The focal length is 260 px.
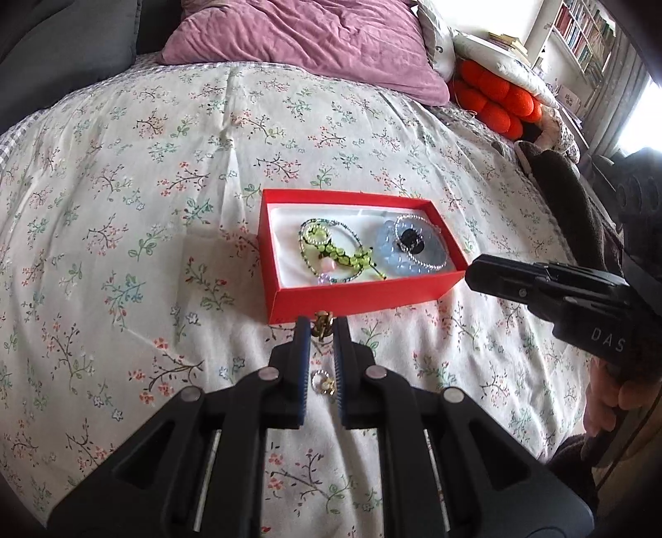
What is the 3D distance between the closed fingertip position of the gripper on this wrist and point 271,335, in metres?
0.071

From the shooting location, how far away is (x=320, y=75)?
0.504m

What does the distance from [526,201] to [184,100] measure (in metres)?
0.665

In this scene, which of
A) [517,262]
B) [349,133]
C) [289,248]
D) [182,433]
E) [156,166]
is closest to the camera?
[182,433]

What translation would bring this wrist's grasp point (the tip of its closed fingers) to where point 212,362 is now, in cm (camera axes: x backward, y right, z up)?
(-3.0, -7.7, -3.8)

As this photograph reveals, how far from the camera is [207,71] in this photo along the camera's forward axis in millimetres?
340

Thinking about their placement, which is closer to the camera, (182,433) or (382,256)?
(182,433)

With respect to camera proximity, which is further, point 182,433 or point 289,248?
point 289,248

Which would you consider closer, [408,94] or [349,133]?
[349,133]

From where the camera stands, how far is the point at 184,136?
28.0cm

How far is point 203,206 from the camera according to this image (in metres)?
0.232

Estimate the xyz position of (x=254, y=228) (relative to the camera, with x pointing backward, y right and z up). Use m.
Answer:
(-0.240, -0.063, 0.032)

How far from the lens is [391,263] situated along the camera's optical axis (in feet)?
0.689

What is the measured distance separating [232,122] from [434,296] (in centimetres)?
33.4

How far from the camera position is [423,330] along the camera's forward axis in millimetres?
223

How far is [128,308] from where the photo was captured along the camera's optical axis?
15.8cm

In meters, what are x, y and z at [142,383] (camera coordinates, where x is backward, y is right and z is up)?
(-0.133, -0.126, -0.087)

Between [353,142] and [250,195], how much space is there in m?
0.199

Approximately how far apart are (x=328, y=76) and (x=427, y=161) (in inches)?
13.59

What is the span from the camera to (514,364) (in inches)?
8.59

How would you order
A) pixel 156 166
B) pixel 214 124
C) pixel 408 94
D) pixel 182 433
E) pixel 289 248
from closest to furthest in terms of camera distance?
pixel 182 433 < pixel 289 248 < pixel 156 166 < pixel 214 124 < pixel 408 94

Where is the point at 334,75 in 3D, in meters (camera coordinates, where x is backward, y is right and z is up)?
(-0.509, 0.037, 0.459)

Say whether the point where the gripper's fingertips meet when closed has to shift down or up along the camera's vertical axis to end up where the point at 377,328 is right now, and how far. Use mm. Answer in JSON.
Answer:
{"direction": "down", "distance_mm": 25}

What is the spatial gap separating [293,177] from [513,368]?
35.0cm

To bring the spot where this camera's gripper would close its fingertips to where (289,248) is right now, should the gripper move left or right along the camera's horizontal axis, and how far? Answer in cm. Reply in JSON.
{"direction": "left", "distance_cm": 2.2}

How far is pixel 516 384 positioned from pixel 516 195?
402 mm

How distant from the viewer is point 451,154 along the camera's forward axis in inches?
16.79
